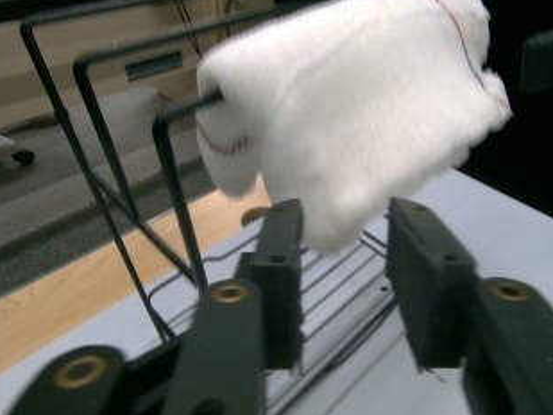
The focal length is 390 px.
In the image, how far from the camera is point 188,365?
0.184 feet

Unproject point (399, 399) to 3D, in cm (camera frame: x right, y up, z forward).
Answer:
(9.8, -15.2, 29.9)

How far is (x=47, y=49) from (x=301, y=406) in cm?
125.1

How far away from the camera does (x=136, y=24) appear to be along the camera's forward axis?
4.183 ft

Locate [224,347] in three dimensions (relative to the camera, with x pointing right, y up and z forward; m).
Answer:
(-0.008, -0.021, 0.059)

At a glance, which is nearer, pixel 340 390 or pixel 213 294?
pixel 213 294

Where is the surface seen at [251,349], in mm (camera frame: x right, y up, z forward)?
(-4, -21, 58)

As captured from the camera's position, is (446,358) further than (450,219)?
No

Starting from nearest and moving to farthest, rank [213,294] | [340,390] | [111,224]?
[213,294], [111,224], [340,390]

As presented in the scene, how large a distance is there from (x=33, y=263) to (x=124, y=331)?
41.45 inches

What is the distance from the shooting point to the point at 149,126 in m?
1.79

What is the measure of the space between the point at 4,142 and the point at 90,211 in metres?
0.46

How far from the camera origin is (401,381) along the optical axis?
309 millimetres

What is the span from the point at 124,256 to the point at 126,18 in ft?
4.03

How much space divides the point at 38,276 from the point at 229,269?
3.358 ft

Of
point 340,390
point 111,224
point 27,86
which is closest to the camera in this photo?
point 111,224

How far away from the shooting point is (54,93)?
181 millimetres

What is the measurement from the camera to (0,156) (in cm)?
150.2

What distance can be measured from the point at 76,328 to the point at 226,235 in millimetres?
173

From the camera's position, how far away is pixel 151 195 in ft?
4.75

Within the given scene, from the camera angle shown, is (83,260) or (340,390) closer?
(340,390)

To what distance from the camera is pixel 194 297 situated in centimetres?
37.6

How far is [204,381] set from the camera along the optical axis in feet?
0.17
